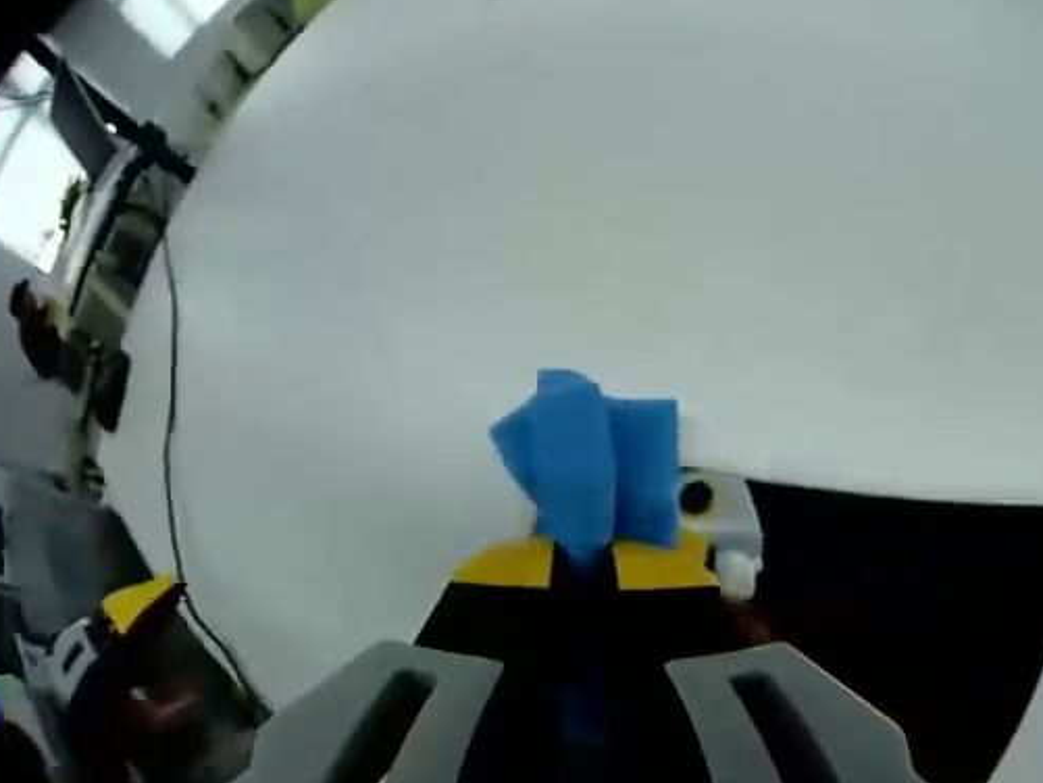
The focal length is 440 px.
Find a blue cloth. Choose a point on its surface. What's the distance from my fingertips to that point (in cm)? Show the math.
Where the fingertips would meet: pixel (597, 522), depth ≈ 12.8 cm
Blue cloth: pixel (594, 459), depth ≈ 10.4 cm
Forward = object depth - fingertip depth = 10.4 - 12.8 = -2.4 cm
Right of the fingertips ≈ -0.3 cm
Down from the fingertips ≈ -2.7 cm
Total distance = sqrt(forward^2 + right^2 + down^2) = sqrt((-2.4)^2 + (-0.3)^2 + (-2.7)^2) = 3.6 cm
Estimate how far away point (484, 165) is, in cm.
22.3
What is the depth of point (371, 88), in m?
0.310
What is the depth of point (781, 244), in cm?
16.0
